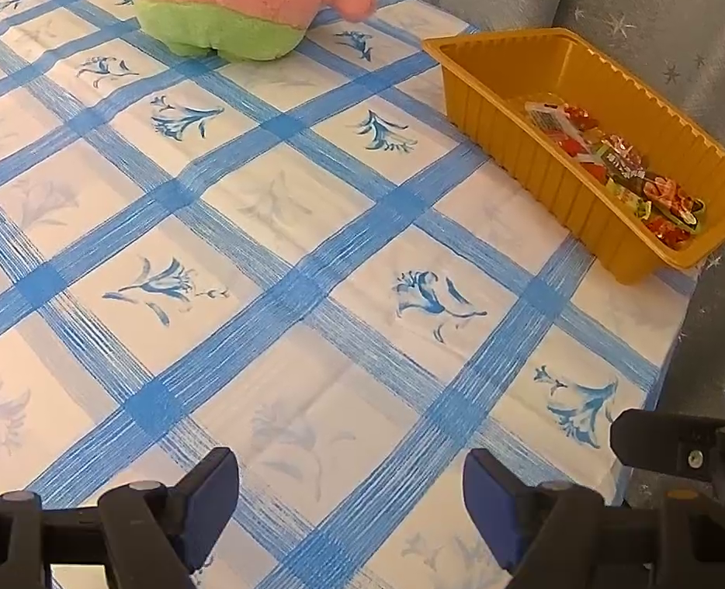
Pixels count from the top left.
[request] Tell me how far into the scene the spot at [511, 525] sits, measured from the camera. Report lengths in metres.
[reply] Approximately 0.100 metres.
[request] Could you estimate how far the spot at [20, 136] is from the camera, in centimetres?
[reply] I'd estimate 39.3 centimetres.
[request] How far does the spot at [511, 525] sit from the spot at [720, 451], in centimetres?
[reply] Just about 7.9 centimetres.
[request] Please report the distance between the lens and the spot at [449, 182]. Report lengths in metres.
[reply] I'd say 0.430 metres.
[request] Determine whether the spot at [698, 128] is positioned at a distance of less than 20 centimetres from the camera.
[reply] nope
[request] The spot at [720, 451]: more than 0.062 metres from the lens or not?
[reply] yep
